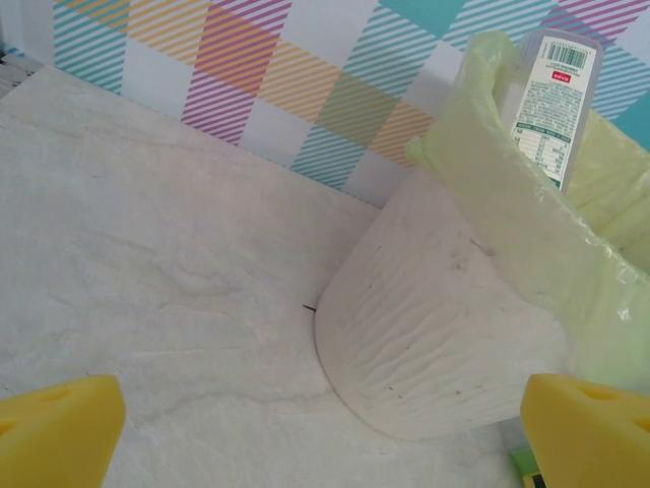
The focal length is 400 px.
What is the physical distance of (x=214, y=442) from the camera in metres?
0.341

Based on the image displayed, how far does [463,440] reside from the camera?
0.454 metres

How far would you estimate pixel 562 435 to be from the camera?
0.080 meters

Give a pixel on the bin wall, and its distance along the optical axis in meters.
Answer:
(437, 324), 0.289 meters

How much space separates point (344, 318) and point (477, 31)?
36.6 cm

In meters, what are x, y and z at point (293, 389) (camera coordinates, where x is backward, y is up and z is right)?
(-0.401, -0.146, -0.026)

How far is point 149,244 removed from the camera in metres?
0.427

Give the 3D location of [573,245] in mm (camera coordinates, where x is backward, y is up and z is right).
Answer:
(-204, 0, 131)

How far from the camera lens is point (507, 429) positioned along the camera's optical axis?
0.492 metres

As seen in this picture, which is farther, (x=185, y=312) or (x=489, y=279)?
(x=185, y=312)

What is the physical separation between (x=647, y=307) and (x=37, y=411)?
0.247m

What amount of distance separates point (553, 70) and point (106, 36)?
50.8 centimetres

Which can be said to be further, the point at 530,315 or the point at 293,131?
the point at 293,131

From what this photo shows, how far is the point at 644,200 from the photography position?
0.375 meters

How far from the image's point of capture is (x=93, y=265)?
0.387m

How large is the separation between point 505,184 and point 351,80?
349 mm

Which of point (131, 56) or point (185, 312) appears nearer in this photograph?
point (185, 312)

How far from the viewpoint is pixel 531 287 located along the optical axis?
0.228 m
